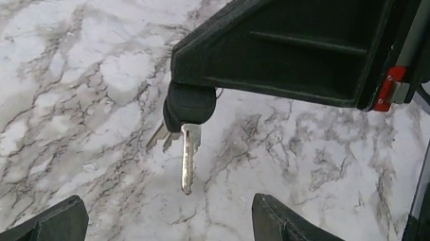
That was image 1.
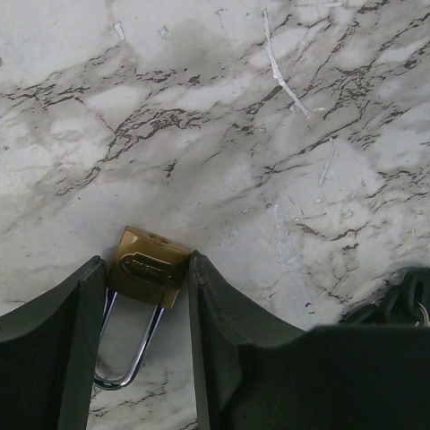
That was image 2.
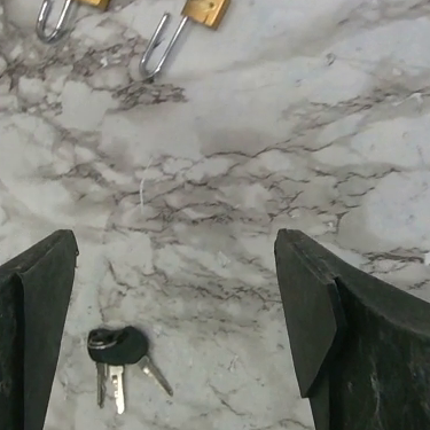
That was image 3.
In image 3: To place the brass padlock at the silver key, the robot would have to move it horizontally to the left in the image.
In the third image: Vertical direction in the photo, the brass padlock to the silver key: down.
